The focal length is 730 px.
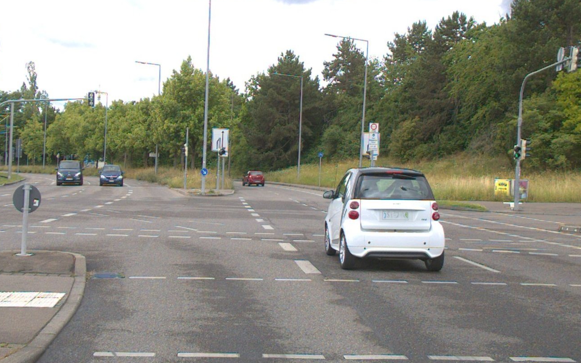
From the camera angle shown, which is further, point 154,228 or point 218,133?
point 218,133

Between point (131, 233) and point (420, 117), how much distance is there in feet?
197

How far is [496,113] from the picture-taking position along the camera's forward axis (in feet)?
202

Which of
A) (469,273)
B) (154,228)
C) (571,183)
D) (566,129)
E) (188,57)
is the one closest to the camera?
(469,273)

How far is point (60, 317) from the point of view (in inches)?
282

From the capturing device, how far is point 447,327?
7.42m

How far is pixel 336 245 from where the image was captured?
1276 cm

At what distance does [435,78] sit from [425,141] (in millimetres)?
5994

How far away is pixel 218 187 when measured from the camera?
1821 inches

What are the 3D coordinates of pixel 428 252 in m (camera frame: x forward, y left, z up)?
(10.92, -2.03, -1.00)

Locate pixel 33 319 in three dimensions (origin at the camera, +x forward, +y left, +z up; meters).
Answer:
(6.88, 2.48, -1.27)

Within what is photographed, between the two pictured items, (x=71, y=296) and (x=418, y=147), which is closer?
(x=71, y=296)

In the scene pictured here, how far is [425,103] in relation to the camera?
71204 mm

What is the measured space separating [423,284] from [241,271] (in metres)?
2.65

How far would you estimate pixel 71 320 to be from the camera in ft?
23.0

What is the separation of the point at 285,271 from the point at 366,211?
147cm

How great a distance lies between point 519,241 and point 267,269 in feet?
27.5

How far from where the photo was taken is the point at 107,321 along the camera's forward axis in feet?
23.5

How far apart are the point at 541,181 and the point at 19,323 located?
43315mm

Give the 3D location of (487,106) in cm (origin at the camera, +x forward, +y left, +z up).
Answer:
(6029, -1594, 581)

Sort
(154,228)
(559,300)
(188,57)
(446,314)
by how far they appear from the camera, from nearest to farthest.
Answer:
(446,314) → (559,300) → (154,228) → (188,57)

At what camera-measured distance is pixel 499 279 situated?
10687 mm

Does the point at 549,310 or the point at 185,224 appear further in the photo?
the point at 185,224
